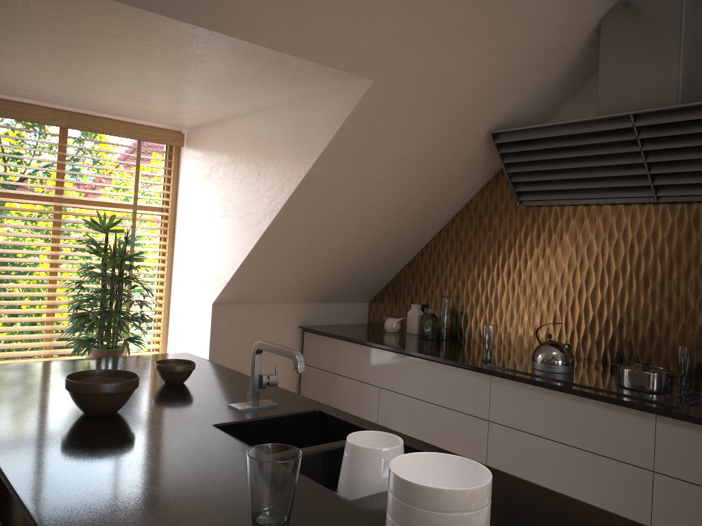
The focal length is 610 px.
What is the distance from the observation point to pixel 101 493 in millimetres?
1239

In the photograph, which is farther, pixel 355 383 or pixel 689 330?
pixel 355 383

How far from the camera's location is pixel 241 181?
3463 millimetres

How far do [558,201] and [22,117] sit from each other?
9.90ft

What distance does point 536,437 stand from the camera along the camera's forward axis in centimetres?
266

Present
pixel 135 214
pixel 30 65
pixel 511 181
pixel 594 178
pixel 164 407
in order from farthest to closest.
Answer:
1. pixel 135 214
2. pixel 511 181
3. pixel 594 178
4. pixel 30 65
5. pixel 164 407

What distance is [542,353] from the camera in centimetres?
286

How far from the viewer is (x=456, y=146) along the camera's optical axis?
10.7ft

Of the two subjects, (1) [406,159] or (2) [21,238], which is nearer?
(1) [406,159]

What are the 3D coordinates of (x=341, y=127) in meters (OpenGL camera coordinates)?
(-0.04, 0.51, -2.81)

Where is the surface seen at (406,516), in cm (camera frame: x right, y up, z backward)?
(9, -46, -101)

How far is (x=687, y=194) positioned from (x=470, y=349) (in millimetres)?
1373

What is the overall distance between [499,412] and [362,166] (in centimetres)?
136

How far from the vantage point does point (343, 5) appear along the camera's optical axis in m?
2.26

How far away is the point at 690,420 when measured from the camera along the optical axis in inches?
86.3

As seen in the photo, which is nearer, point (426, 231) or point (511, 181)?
point (511, 181)

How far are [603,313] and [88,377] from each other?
242cm

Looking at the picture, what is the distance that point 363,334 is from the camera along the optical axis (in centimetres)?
381

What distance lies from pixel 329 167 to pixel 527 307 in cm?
139

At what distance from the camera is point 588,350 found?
3.13 meters

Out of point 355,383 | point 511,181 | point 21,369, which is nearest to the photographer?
point 21,369

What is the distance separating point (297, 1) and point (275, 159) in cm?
114

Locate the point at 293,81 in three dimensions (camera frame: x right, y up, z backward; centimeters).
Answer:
(-26, 70, -274)
